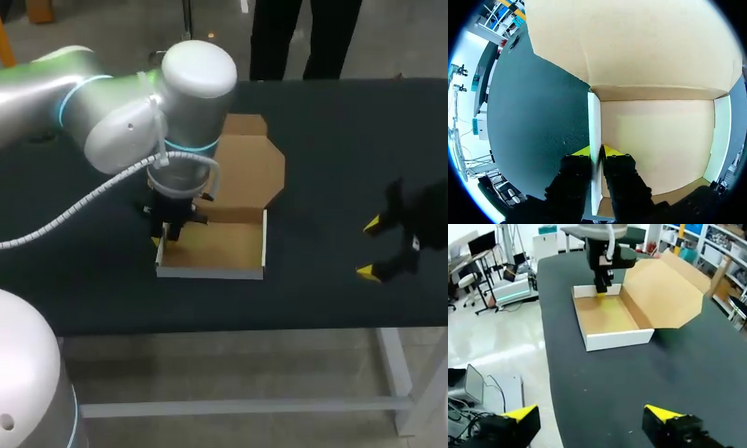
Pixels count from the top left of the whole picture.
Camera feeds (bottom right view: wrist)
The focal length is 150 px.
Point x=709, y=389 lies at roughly 252 millimeters from the camera.
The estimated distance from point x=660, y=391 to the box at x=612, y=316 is 213 millimeters.
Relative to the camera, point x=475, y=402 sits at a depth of 686 millimeters.
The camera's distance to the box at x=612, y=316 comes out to 377 millimeters.
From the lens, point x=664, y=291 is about 320 millimeters away.
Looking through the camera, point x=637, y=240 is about 1322 millimeters away.
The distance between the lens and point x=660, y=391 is 250 millimeters.
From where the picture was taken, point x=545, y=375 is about 1053 millimeters away.
